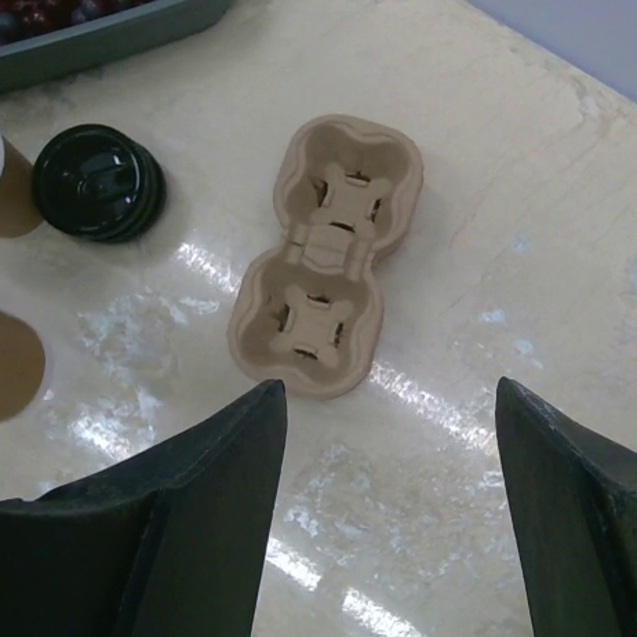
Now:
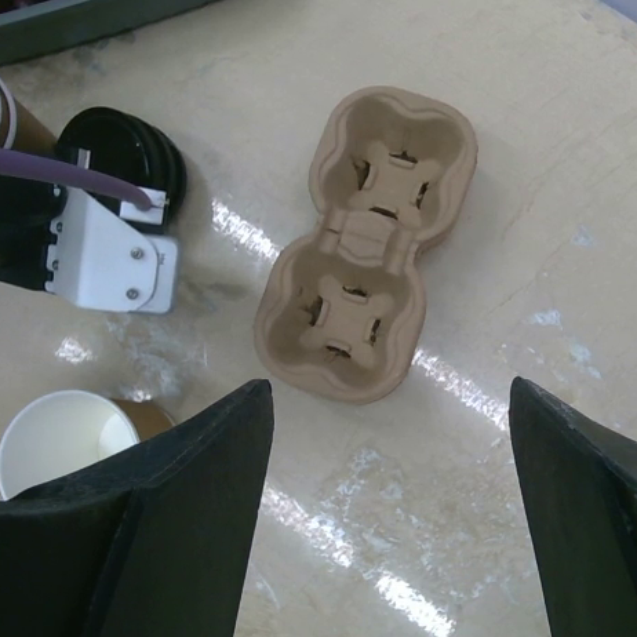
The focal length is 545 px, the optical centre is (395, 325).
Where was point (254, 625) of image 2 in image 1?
hidden
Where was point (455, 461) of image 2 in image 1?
[417, 450]
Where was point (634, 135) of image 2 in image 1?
[561, 153]
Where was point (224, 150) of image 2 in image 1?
[191, 175]
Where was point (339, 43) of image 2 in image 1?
[295, 76]
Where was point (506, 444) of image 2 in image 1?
[464, 433]
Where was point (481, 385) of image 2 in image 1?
[438, 379]
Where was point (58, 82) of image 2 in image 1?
[28, 114]
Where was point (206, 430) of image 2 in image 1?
on the gripper
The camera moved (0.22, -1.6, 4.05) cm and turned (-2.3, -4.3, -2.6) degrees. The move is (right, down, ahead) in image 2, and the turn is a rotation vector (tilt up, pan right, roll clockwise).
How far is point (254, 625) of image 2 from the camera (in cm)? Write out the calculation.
In image 1: hidden, so can't triangulate
Estimated depth ≈ 40.1 cm
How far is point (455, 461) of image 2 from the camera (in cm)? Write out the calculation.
In image 1: (417, 450)
Lens distortion: small
Without the rotation = (417, 450) rotated by (2.3, 4.3, 2.6) degrees = (453, 430)
Parallax in y = 430 - 461 = -31 px
Pixels from centre = 430 - 325 = 105 px
Depth = (focal length * move down - pixels from centre * move ahead) / parallax = (545 * (-1.6) - 105 * 4.05) / (-31) = (-872 - 425.25) / (-31) = -1297.25 / (-31) = 41.8 cm
